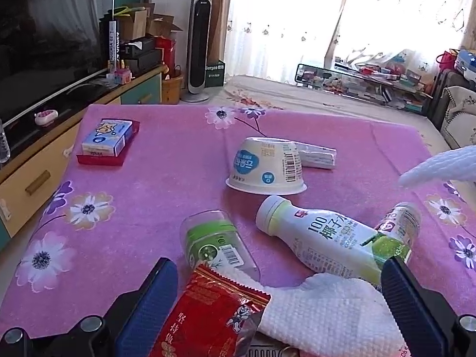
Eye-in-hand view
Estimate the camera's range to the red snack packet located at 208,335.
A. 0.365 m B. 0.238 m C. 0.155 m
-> C
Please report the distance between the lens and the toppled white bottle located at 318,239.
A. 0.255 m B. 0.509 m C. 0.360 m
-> A
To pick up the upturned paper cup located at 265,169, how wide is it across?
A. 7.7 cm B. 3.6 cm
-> A
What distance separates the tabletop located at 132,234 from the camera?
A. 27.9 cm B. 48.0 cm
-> A
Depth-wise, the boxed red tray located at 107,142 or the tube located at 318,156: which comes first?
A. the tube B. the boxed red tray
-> B
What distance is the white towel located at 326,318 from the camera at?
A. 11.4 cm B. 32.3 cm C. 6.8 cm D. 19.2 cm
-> D
